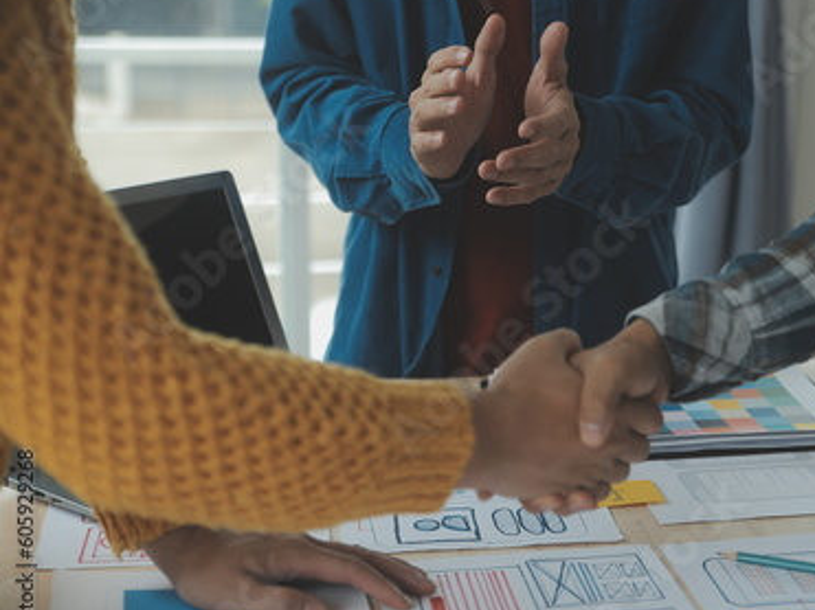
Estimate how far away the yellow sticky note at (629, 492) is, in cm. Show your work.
Endpoints: (599, 503), (666, 500)
Actual size ≈ 7.0 cm
Size in the image = √((666 − 599)² + (503 − 500)²) = 67 px
Focal length ≈ 1360 px
Depth = focal length × actual size ÷ size in the image = 1360 × 7.0 ÷ 67 = 142.1 cm
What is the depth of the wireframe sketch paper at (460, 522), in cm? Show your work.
Endpoints: (333, 529), (612, 516)
Actual size ≈ 27.8 cm
Size in the image = √((612 − 333)² + (529 − 516)²) = 279 px
Depth = focal length × actual size ÷ size in the image = 1360 × 27.8 ÷ 279 = 135.5 cm
